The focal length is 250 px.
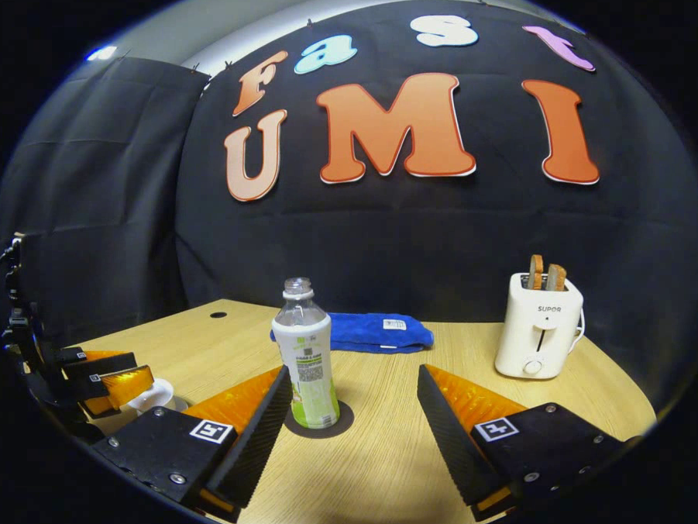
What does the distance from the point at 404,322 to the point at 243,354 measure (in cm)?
36.2

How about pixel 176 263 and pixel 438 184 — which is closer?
pixel 438 184

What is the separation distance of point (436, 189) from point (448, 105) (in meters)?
0.23

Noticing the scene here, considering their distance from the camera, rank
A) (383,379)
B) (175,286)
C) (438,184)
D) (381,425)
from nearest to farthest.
(381,425), (383,379), (438,184), (175,286)

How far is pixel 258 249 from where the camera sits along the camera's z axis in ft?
2.42

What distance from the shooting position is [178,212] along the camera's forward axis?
3.163 feet

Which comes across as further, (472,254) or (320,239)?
(320,239)

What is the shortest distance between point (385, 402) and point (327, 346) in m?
0.17

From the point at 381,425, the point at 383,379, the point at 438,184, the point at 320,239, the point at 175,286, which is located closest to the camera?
the point at 381,425

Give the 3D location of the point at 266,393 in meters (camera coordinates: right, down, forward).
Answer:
(-0.042, 0.075, 0.106)

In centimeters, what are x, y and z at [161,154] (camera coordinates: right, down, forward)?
(-90.6, -58.8, 84.4)

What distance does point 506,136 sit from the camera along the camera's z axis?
378 mm

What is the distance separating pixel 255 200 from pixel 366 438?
0.74m

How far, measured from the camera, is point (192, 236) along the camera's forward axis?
0.91m

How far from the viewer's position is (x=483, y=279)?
0.48m

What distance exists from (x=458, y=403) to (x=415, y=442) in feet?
0.70

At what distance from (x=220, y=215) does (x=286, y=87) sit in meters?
0.56

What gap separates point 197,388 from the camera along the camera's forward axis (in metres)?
0.31

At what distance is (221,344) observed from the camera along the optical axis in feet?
1.63

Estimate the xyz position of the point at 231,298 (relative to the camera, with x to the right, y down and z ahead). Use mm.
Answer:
(-434, 154, 842)

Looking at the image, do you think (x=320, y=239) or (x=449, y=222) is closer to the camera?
(x=449, y=222)

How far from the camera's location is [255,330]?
1.916 feet

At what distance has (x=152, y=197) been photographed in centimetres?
81.9
